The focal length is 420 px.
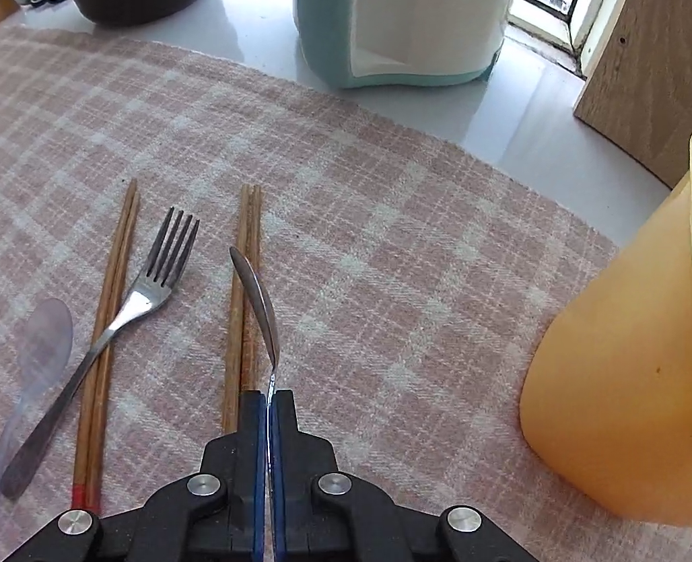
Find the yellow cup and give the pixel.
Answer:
(666, 373)

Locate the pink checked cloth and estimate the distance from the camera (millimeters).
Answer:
(410, 225), 222 millimeters

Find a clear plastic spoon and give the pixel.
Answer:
(40,353)

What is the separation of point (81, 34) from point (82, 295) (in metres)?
0.303

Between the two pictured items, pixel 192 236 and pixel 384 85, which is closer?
pixel 192 236

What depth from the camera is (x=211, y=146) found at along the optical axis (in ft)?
0.775

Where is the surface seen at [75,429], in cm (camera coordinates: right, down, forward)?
(-12.8, 7.3, 15.9)

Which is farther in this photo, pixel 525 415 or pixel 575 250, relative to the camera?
pixel 575 250

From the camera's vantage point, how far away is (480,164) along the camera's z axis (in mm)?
248

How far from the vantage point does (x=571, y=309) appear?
0.180m

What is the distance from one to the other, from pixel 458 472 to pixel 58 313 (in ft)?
0.717

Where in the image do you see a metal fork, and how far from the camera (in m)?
(141, 306), 0.187 m

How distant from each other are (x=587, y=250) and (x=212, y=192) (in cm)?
23.1

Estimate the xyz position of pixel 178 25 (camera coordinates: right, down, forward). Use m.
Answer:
(-0.140, -0.238, 0.304)

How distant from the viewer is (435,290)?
0.208m

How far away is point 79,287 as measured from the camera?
0.624 feet

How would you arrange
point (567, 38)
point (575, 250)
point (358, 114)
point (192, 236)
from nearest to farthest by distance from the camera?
point (192, 236) → point (575, 250) → point (358, 114) → point (567, 38)

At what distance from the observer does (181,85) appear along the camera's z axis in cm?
26.1

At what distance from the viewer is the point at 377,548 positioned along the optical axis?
0.201 feet

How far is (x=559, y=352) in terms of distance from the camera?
6.40 inches

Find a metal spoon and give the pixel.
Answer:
(258, 293)

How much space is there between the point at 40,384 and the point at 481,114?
0.328 metres
